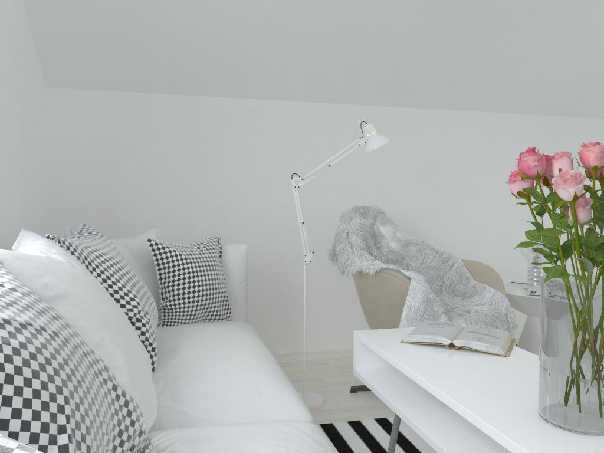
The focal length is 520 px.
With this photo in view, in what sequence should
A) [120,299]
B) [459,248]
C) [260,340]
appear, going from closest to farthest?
[120,299], [260,340], [459,248]

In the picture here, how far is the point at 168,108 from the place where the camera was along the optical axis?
3144 mm

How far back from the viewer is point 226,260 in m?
2.56

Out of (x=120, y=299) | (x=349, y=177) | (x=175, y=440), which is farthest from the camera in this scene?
(x=349, y=177)

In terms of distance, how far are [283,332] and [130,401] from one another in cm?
240

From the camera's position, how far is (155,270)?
7.54 ft

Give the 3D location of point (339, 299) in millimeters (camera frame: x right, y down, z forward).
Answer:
(248, 483, 3470)

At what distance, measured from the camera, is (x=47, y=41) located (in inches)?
106

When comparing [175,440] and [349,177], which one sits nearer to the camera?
[175,440]

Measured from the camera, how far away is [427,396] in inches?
64.5

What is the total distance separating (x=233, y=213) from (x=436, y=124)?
1.52 m

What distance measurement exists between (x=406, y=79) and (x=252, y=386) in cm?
237

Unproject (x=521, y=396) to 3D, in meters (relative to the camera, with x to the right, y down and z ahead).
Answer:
(0.53, 0.41, 1.27)

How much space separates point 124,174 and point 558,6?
8.71ft

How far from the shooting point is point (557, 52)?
3238mm

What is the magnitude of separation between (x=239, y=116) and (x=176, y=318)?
59.3 inches

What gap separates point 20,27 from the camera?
8.01 feet

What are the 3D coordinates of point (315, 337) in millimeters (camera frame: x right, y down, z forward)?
(91, 732, 3442)

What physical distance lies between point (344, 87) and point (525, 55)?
113cm

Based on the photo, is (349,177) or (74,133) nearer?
(74,133)

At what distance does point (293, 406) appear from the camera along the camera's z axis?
149 centimetres

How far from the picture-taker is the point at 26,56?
2.54 meters

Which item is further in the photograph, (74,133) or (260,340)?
(74,133)
